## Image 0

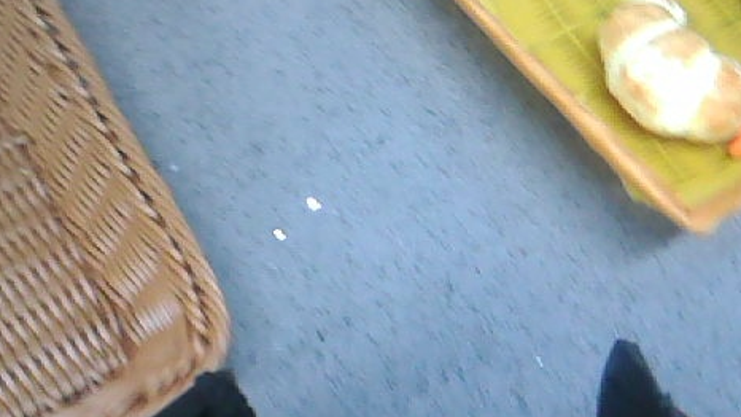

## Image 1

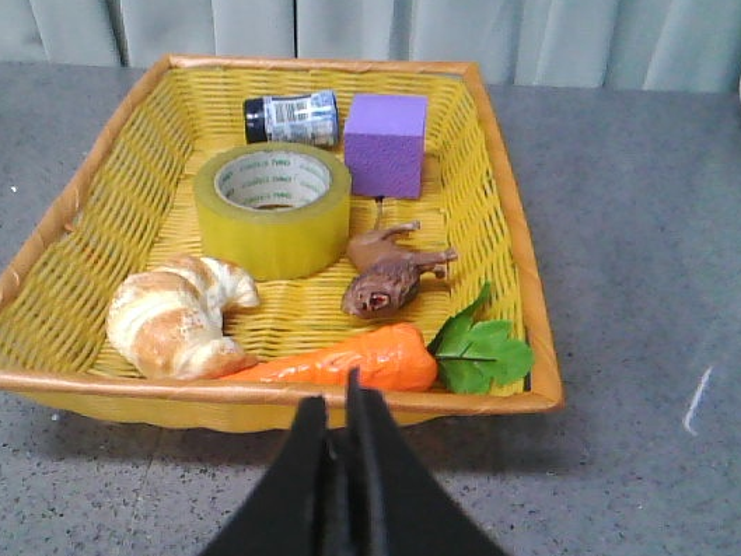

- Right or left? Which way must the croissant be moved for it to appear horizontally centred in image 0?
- Left
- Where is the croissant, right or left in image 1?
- Left
